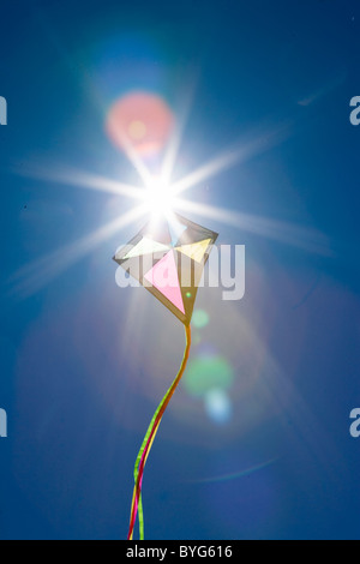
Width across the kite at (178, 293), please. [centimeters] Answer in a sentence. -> For the kite at (178, 293), the width is 58.0 centimeters.
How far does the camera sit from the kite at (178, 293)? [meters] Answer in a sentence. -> The kite at (178, 293) appears at a camera distance of 3.024 meters.
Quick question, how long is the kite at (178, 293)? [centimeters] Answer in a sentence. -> The estimated length of the kite at (178, 293) is 200.0 centimeters.
